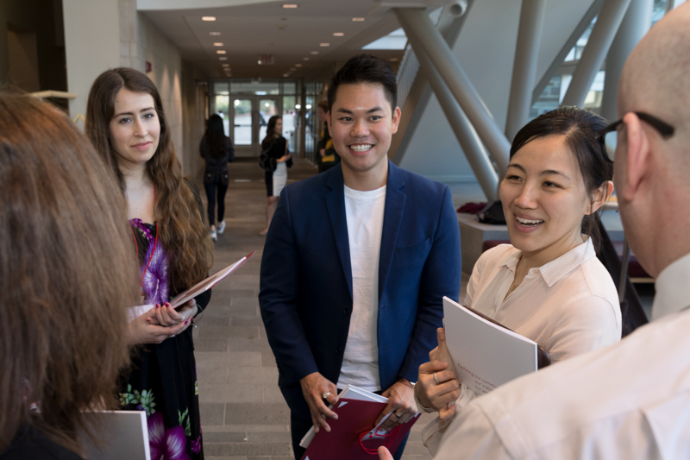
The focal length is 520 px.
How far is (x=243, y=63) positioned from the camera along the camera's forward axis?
19828mm

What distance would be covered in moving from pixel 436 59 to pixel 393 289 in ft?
22.6

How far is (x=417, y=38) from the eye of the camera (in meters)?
8.27

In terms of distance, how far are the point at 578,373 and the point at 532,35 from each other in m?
7.28

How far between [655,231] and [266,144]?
28.2 feet

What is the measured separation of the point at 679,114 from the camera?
2.08 ft

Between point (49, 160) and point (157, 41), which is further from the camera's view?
point (157, 41)

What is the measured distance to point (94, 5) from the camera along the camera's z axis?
26.9 ft

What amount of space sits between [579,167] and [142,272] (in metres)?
1.51

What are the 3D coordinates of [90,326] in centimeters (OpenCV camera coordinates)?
(-36, 14, 75)

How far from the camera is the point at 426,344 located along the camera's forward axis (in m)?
1.85

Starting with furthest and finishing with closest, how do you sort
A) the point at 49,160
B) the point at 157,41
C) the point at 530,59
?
the point at 157,41
the point at 530,59
the point at 49,160

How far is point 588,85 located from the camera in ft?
23.3

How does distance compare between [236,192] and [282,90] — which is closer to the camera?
[236,192]

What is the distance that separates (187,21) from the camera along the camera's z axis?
33.0ft

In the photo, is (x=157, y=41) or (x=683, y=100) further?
(x=157, y=41)

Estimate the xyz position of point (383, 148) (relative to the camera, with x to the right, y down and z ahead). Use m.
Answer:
(0.14, -0.29, 1.86)

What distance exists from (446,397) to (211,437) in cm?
233

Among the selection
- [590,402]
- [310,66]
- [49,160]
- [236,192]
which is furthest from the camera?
[310,66]

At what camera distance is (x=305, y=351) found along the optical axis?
1.82 m

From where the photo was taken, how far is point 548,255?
142 cm

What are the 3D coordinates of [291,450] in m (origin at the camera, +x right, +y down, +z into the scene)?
(-0.32, 1.30, 3.09)

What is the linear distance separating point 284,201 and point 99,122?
31.9 inches
